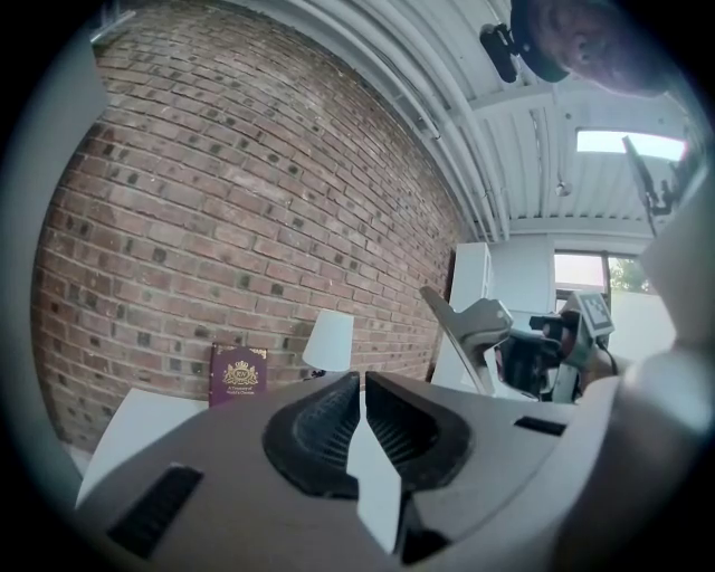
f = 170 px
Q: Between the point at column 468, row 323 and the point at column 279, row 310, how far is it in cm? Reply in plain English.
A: 52.4 cm or so.
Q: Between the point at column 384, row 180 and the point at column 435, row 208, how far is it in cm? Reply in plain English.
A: 60.6 cm or so.
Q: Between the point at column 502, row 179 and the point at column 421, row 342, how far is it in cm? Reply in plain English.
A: 200.2 cm or so.
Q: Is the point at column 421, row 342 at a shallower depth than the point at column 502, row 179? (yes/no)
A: Yes
